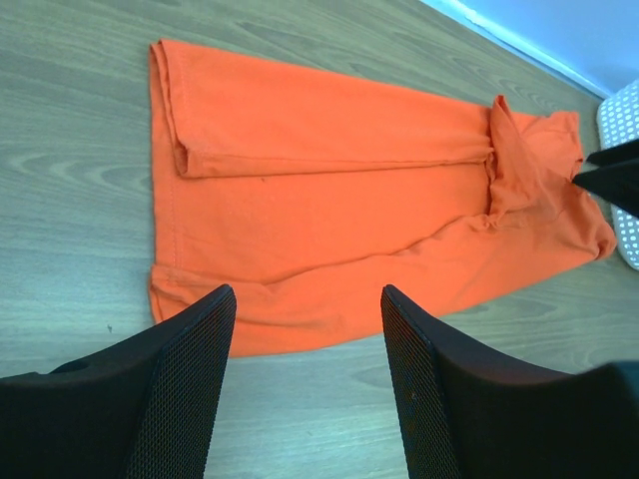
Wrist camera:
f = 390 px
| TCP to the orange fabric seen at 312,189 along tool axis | 18.2 centimetres. |
